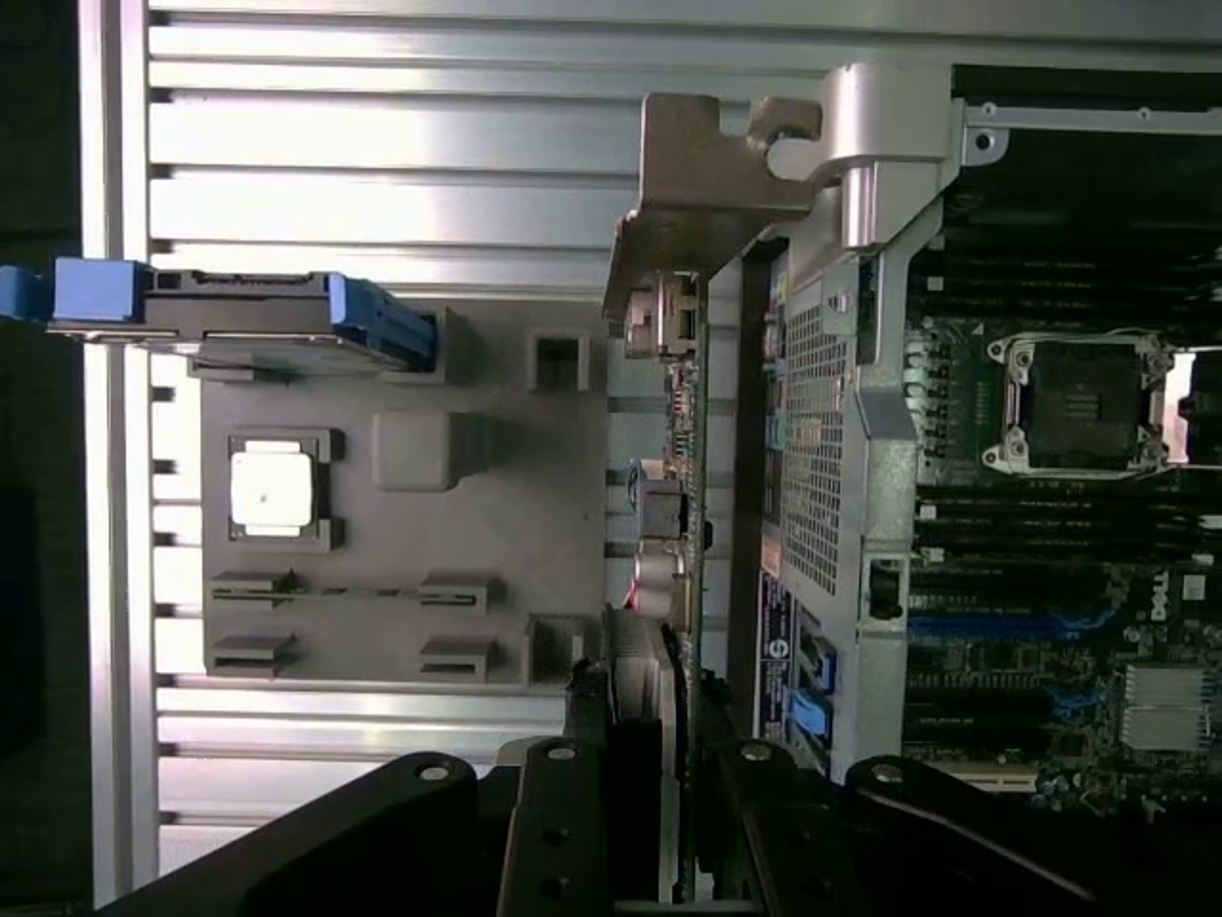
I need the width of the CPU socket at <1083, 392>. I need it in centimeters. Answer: 8.1 centimeters
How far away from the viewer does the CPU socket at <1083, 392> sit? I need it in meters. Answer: 0.389 meters
